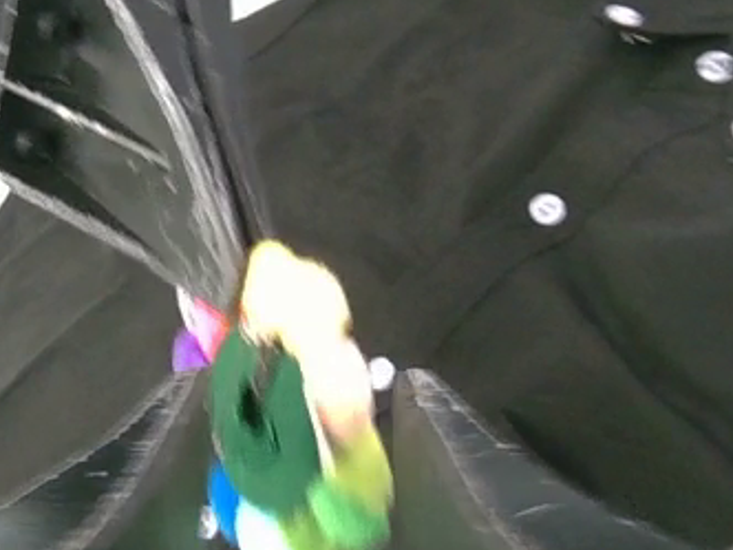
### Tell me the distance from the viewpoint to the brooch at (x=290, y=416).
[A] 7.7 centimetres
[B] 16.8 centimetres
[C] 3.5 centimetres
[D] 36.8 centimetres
[B]

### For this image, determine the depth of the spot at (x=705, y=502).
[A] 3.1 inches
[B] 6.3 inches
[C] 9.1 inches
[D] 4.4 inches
[C]

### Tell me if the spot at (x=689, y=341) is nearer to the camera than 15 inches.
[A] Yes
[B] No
[A]

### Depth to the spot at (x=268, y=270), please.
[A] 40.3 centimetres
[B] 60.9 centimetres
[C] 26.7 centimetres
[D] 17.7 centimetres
[D]

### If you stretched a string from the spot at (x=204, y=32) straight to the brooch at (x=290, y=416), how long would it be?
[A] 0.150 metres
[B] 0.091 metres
[B]

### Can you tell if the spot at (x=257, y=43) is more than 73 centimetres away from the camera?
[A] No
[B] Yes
[A]

